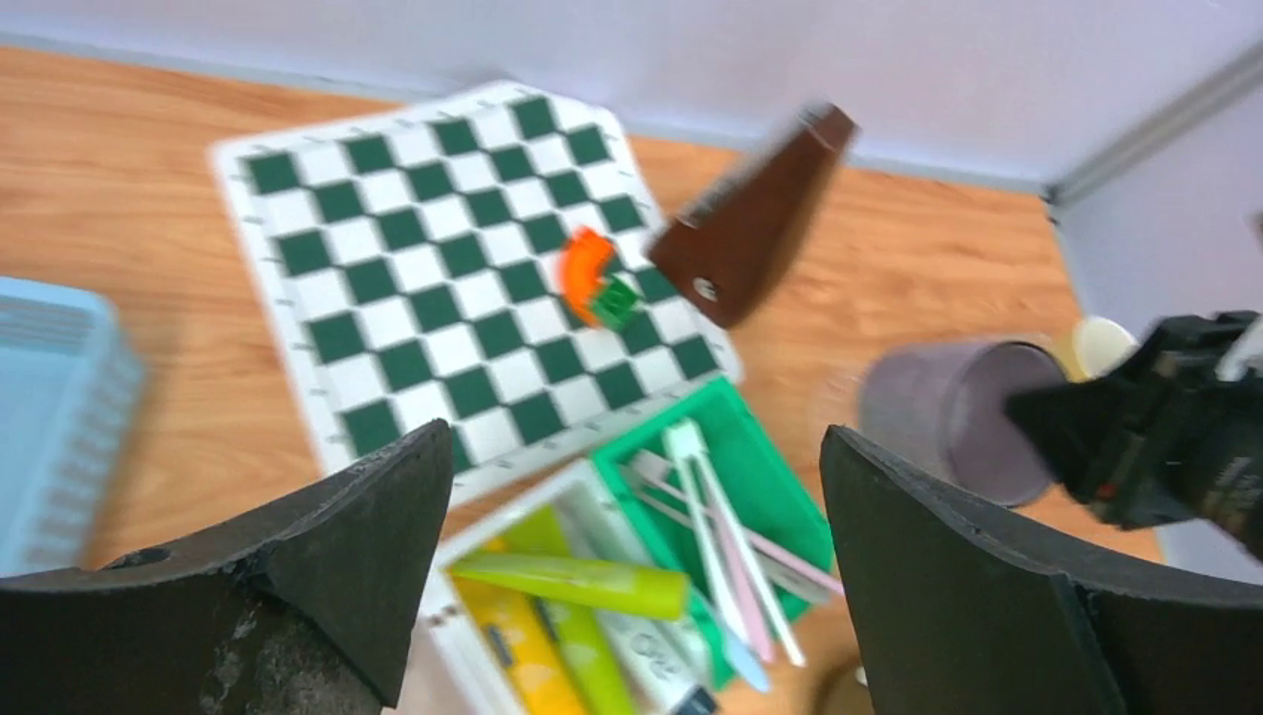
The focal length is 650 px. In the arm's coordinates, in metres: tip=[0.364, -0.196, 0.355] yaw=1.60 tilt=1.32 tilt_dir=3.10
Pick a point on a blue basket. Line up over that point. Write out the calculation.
Blue basket: pixel (67, 438)
Going straight down, the gripper lands at: (508, 570)
Offset right in the image ≈ -0.239 m
Offset up in the image ≈ 0.055 m
Image right, in the arm's axes = (cos(yaw), sin(yaw)) = (cos(1.60), sin(1.60)) = (-0.029, 1.000)
Image up, in the arm's axes = (-sin(yaw), cos(yaw)) = (-1.000, -0.029)
Move = offset right * image right + offset up * image up = -0.239 * (-0.029, 1.000) + 0.055 * (-1.000, -0.029) = (-0.048, -0.241) m
Target = tip + move = (0.364, -0.196) + (-0.048, -0.241) = (0.316, -0.437) m
Length of the move = sqrt((-0.048)^2 + (-0.241)^2) = 0.246 m
Lined up before moving (within 0.02 m)? 0.246 >= 0.02, so no
